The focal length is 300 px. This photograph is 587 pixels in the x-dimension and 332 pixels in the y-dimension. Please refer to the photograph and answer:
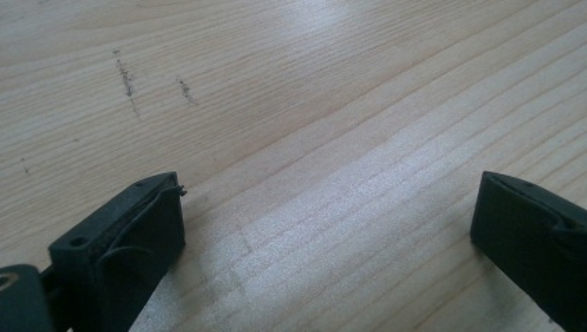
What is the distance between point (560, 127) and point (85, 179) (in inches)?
7.08

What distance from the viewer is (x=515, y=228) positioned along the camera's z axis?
71 mm

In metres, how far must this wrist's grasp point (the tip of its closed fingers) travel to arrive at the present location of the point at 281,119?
0.029

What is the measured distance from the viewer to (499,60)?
0.430 ft

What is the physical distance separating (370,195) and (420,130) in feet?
0.114

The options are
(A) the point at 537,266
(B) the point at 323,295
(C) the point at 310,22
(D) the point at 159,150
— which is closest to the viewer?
(A) the point at 537,266

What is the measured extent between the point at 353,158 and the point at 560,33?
0.121 m

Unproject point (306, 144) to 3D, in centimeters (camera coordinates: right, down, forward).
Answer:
(0.5, -0.8, 11.2)

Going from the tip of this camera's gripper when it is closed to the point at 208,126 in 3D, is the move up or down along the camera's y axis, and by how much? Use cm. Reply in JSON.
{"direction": "up", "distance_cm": 2.2}

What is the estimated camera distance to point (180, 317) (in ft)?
0.285

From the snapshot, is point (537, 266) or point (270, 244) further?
point (270, 244)

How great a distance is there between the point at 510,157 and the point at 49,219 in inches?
6.48

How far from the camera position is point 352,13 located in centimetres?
14.5

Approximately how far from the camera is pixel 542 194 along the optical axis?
2.74 inches

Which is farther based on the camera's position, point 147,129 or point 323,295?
point 147,129

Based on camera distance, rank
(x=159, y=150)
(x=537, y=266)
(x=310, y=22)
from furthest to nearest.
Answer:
(x=310, y=22) > (x=159, y=150) > (x=537, y=266)

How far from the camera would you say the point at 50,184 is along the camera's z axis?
4.18 inches

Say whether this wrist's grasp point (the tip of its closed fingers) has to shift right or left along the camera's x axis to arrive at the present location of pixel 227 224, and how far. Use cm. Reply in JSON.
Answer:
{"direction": "left", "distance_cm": 3.2}

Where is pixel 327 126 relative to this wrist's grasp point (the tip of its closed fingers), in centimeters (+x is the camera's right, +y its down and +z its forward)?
(0.3, -2.2, 0.3)

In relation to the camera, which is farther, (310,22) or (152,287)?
(310,22)

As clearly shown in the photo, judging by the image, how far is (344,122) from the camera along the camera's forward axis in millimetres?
117

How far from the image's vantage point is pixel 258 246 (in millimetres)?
96

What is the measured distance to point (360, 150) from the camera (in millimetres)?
111

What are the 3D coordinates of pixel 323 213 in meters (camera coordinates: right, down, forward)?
(0.010, 0.016, 0.101)

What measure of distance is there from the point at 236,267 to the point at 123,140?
0.216 feet

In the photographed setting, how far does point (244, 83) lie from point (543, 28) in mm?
142

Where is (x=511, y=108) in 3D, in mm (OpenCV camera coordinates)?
(88, -23, 120)
